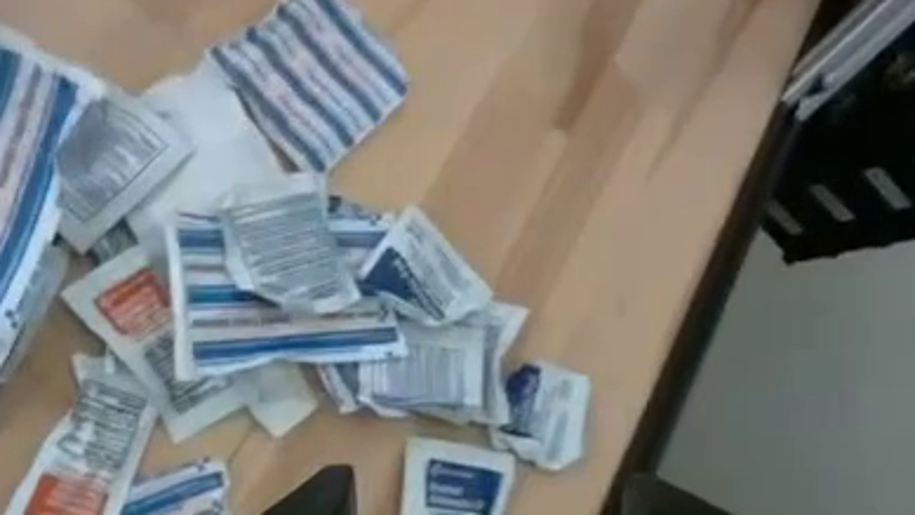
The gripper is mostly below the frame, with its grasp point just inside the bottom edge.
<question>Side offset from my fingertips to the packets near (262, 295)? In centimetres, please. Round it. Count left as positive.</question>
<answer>7</answer>
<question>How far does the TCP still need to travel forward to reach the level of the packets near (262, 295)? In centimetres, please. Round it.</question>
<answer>15</answer>
